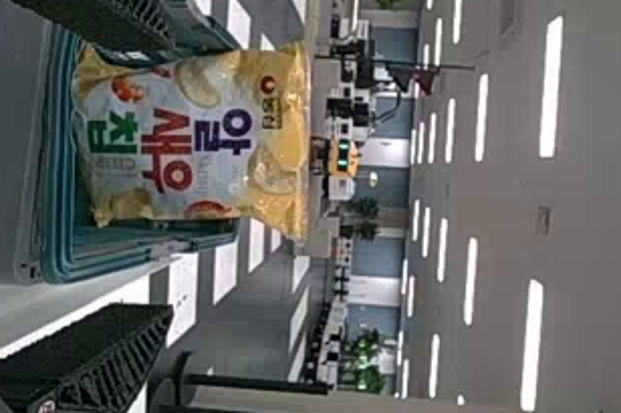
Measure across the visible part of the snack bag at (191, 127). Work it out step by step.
Actual size ~ 15.1 cm
Endpoints: (191, 59), (191, 218)
Size in the image = 218 - 59 = 159 px
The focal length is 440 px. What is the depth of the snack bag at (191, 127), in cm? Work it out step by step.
Depth = focal length * actual size / size in the image = 440 * 15.1 / 159 = 41.8 cm
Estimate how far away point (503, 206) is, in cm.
518.6
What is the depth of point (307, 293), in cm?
843.3
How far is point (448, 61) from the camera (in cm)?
918.5
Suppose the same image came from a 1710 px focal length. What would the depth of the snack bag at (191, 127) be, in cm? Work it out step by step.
Depth = focal length * actual size / size in the image = 1710 * 15.1 / 159 = 162.4 cm
